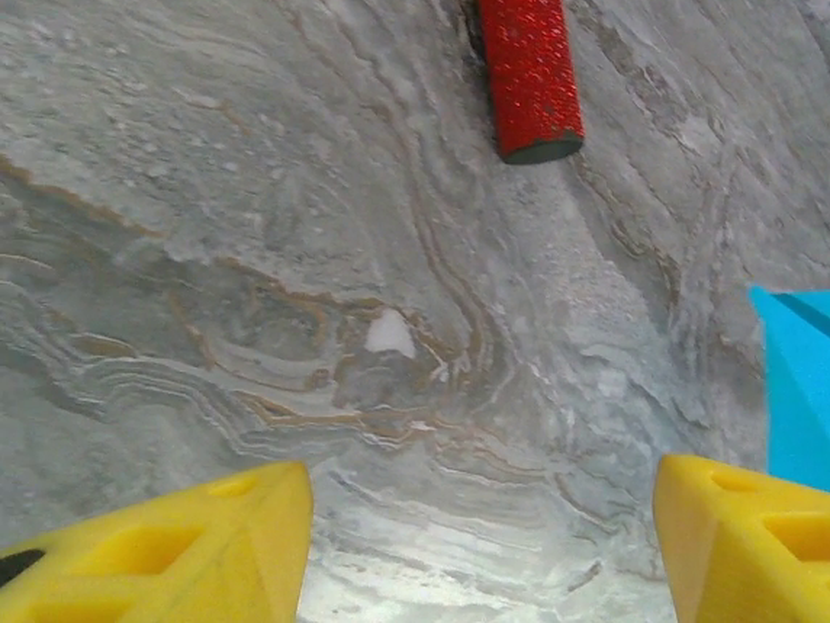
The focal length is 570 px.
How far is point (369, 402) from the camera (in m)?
0.208
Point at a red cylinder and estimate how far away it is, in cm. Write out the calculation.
Position in the image: (524, 34)
Endpoints: (484, 47), (567, 35)
Span in pixels = √((567 - 484)² + (47 - 35)²) = 84 px
Physical span ≈ 3.8 cm
Distance from the camera = focal length · physical span / span in pixels = 570 · 3.8 / 84 = 25.8 cm
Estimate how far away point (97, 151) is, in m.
0.168
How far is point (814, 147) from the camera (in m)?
0.544
